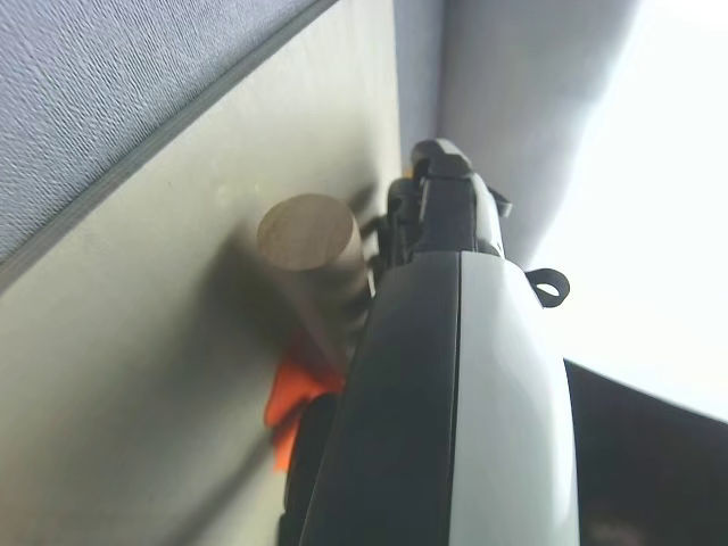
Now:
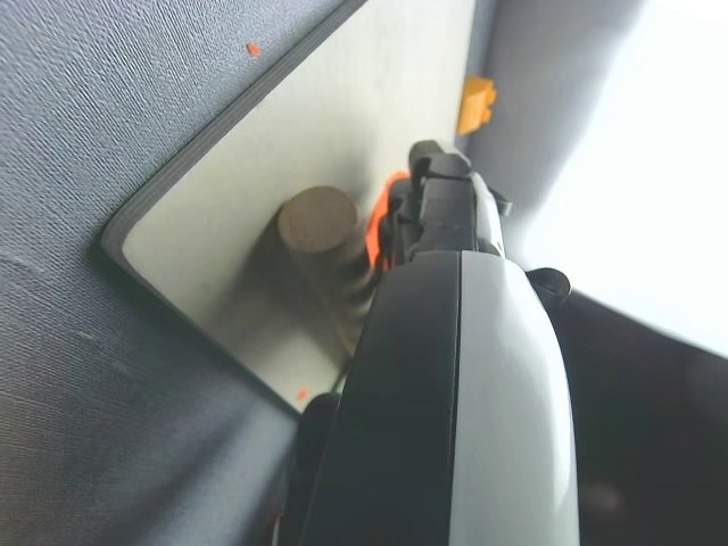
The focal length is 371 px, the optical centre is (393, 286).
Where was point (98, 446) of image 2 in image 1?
out of view
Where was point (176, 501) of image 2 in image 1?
out of view
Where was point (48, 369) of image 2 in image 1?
out of view
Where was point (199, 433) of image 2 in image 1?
out of view
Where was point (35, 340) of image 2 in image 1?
out of view
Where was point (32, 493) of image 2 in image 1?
out of view
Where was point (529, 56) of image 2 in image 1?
[485, 130]
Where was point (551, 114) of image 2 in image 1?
[518, 188]
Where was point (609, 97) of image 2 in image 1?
[581, 169]
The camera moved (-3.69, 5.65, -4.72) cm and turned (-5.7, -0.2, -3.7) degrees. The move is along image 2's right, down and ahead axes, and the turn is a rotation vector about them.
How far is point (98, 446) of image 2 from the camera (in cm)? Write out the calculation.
In image 1: out of view, so can't triangulate
Estimated depth ≈ 9.9 cm
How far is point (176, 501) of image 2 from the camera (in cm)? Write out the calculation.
In image 1: out of view, so can't triangulate
Estimated depth ≈ 14.7 cm
